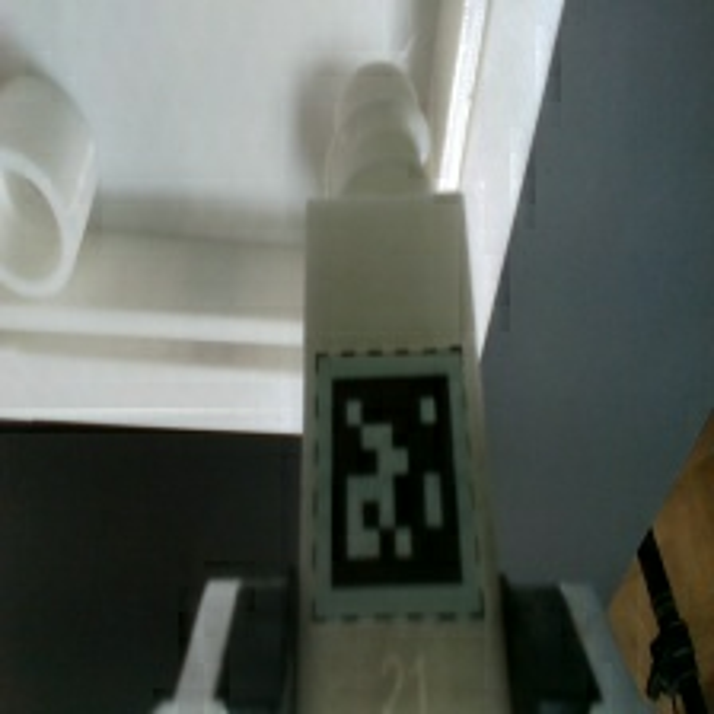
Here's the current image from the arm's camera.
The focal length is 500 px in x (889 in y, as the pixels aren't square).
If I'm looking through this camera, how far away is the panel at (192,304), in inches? The camera is 7.5 inches from the panel at (192,304).
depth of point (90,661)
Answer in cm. 32.0 centimetres.
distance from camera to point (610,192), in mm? I'd estimate 208 millimetres.
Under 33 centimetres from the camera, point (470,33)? yes
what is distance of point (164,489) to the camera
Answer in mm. 260 millimetres or so.
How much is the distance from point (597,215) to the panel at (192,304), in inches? That's roughly 6.5 inches.
